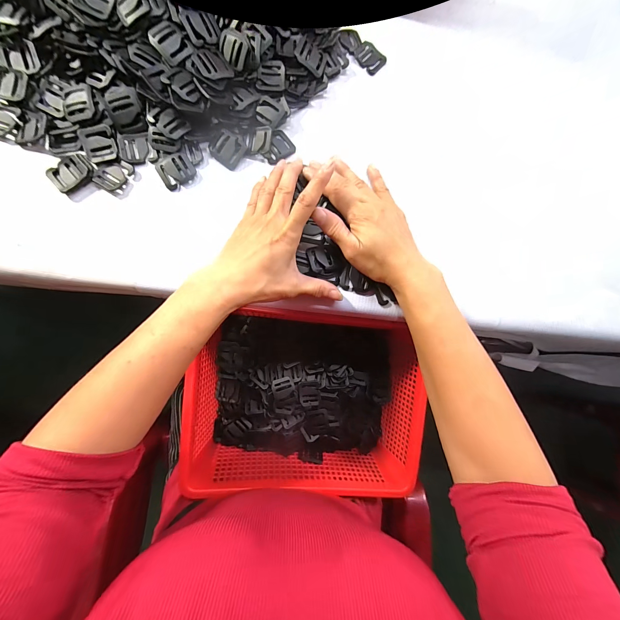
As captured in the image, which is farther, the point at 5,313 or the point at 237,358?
the point at 5,313

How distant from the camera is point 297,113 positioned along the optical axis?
321 millimetres

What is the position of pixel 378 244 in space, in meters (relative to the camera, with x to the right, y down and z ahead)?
(0.064, -0.061, 0.261)

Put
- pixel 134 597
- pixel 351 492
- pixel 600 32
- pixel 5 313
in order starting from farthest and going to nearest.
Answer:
pixel 5 313
pixel 600 32
pixel 351 492
pixel 134 597

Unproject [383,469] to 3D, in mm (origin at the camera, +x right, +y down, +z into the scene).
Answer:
(106, 229, 402)

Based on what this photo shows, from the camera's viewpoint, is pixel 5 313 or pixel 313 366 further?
pixel 5 313

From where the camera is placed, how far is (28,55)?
274mm

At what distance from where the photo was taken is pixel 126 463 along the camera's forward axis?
0.794 feet

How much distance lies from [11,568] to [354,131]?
0.630m

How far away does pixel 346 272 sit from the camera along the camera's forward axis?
302mm

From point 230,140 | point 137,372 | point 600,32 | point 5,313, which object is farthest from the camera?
point 5,313

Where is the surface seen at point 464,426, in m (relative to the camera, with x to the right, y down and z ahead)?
(0.135, 0.102, 0.244)

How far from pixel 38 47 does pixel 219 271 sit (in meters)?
0.297

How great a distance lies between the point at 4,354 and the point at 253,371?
1.247 metres

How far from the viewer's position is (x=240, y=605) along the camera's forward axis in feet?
0.483

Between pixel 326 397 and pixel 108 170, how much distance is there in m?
0.372

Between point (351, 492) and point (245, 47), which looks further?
point (351, 492)

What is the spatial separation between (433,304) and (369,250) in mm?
78

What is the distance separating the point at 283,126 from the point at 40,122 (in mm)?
241

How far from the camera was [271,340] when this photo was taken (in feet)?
1.300

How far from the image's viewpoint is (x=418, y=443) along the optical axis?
37.1 cm

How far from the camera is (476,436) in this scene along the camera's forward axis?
238mm

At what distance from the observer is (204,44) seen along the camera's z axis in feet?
0.932
